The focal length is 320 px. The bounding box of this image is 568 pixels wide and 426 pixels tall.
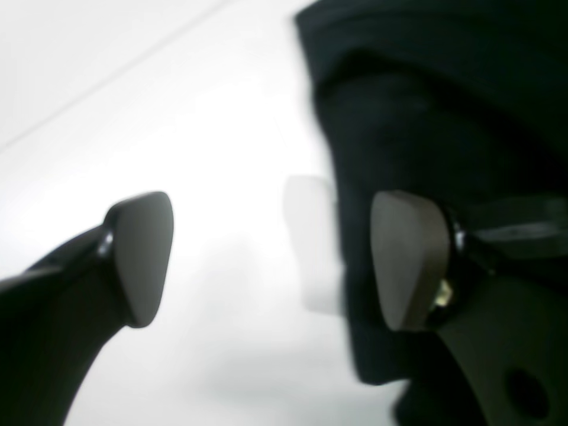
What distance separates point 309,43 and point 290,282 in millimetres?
131

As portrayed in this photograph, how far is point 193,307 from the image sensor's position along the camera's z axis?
9.18 inches

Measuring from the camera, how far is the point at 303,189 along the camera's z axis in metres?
0.180

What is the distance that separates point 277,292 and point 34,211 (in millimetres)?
245

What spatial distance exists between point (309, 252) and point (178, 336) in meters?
0.134

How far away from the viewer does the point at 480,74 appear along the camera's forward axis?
0.132 meters

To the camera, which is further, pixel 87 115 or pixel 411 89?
pixel 87 115

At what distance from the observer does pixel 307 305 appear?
0.195 meters

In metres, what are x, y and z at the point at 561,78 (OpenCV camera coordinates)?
(0.105, -0.051, 0.123)

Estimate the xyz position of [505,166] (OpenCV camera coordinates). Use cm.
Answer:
(9.5, -2.0, 13.9)

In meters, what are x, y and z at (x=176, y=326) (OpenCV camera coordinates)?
(-0.083, 0.088, 0.244)

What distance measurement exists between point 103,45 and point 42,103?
8.5cm

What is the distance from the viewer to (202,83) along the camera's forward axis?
7.53 inches

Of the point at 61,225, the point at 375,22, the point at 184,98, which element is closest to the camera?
the point at 375,22

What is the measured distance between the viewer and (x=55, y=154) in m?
0.259

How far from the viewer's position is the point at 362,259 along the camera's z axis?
0.173m

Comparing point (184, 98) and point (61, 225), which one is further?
point (61, 225)

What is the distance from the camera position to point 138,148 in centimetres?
22.3

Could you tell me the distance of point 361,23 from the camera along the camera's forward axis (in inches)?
5.72

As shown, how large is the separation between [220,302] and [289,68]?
154mm

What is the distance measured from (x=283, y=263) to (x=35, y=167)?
0.240m

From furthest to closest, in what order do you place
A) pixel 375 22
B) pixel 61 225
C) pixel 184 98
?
pixel 61 225 → pixel 184 98 → pixel 375 22
